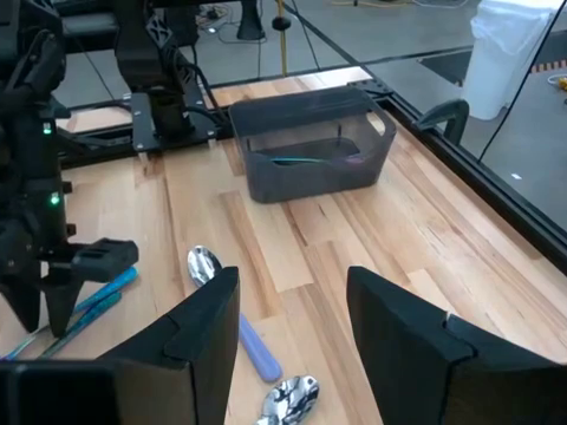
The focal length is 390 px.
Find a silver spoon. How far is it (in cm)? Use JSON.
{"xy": [291, 400], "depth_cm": 30.2}
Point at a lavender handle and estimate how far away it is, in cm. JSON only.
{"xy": [267, 365], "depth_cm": 33.6}
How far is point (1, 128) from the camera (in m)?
0.286
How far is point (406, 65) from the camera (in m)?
2.734
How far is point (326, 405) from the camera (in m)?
0.315
